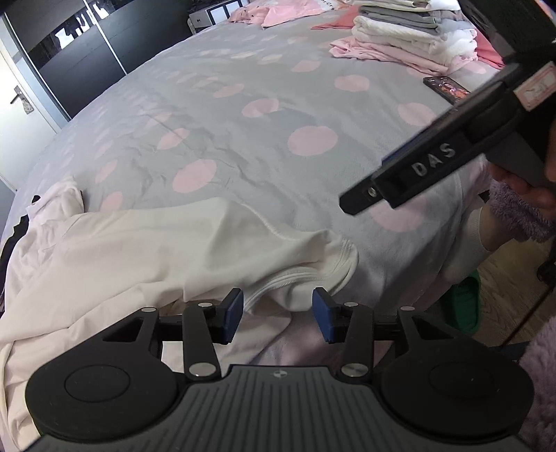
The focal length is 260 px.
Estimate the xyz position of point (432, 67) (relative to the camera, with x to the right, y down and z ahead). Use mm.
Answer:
(295, -321, 365)

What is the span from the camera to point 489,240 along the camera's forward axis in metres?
0.26

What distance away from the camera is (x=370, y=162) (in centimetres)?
29.3

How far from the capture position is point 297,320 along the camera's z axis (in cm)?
21.8

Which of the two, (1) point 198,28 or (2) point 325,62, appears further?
(1) point 198,28

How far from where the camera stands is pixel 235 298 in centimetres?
12.2

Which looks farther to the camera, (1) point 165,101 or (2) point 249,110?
(1) point 165,101

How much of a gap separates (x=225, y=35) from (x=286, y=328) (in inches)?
49.76

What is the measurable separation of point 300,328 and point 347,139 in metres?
0.24

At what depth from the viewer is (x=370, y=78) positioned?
403mm

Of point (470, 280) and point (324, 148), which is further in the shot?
point (470, 280)

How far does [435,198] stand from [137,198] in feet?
1.37

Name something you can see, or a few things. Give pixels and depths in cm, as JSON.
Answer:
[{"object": "phone", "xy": [447, 89], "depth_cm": 33.9}, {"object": "bed", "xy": [264, 146], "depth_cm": 35.4}]

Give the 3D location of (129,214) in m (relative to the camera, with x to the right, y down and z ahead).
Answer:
(-0.181, -0.021, 0.275)

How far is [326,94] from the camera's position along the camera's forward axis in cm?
39.9

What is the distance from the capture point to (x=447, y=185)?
255 mm

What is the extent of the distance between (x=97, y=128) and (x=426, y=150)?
978mm

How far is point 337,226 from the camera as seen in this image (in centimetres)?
25.8
